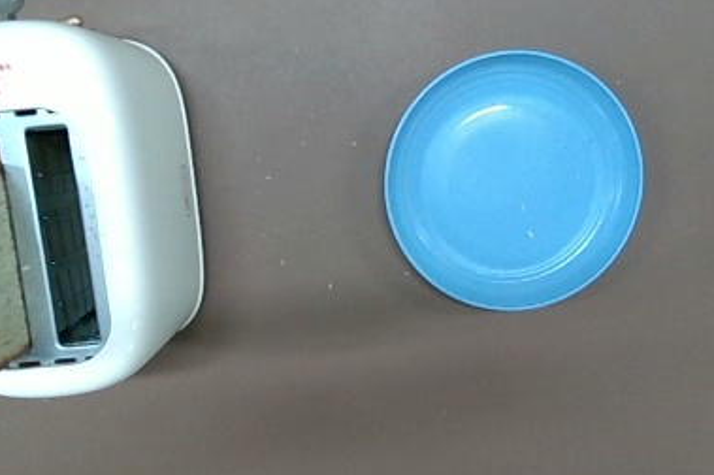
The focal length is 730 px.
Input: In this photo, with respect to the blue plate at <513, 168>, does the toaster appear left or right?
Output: Left.
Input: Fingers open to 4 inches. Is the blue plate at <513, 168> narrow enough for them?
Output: No.
